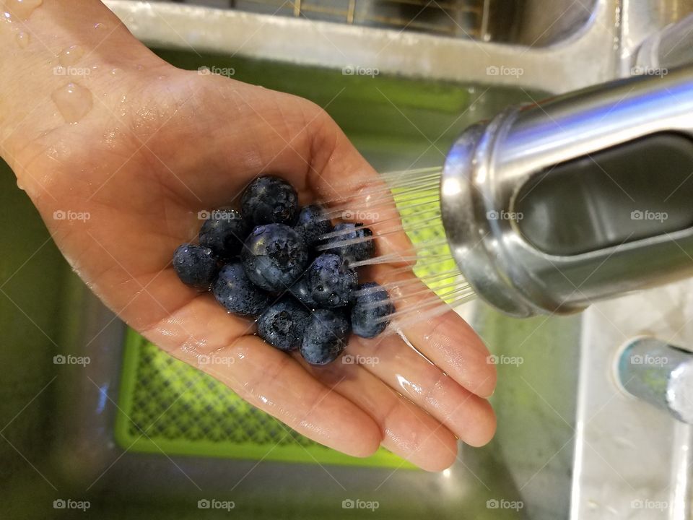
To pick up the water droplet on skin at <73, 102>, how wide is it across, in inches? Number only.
0.4

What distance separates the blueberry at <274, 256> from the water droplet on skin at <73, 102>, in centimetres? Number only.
7.8

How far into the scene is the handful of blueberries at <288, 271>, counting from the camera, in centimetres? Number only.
20.9

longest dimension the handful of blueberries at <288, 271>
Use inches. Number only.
2.3

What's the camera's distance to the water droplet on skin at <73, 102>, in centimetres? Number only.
22.1

